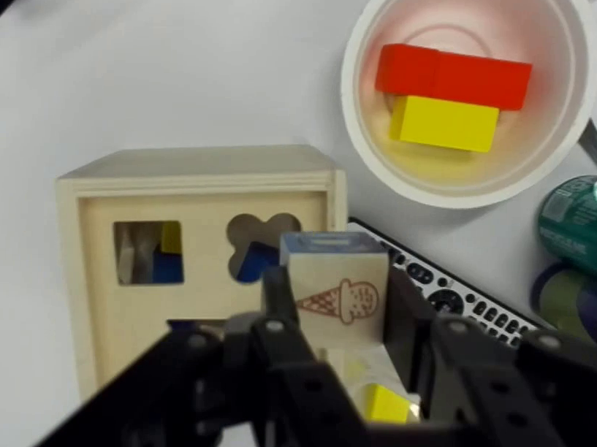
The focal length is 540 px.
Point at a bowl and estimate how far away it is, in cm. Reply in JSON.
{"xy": [521, 20], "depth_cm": 35.2}
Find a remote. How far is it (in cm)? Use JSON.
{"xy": [453, 296], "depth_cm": 41.1}
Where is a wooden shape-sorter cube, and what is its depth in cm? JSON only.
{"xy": [193, 186], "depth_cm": 26.0}
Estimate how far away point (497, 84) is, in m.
0.347
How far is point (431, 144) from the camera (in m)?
0.378
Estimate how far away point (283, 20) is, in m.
0.365
